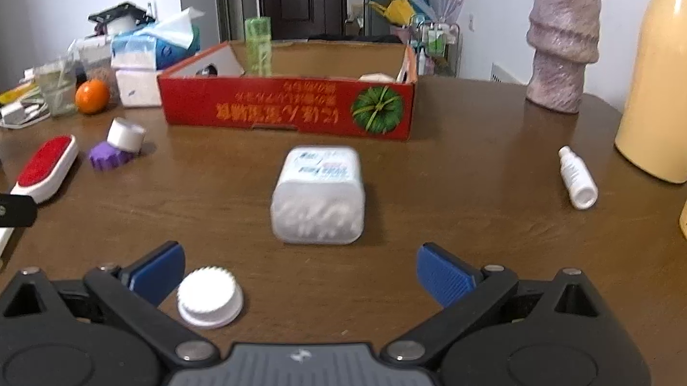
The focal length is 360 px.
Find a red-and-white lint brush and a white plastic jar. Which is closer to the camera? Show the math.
Red-and-white lint brush: at (43, 172), depth ≈ 31.2 cm
White plastic jar: at (318, 195), depth ≈ 25.1 cm
Comparison: 25.1 < 31.2
Answer: white plastic jar
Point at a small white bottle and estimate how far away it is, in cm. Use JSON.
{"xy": [579, 177], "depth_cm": 27.0}
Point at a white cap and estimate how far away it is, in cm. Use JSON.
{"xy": [120, 143], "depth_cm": 37.5}
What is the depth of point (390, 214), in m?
0.286
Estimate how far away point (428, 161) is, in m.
0.359
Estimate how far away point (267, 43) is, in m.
0.442
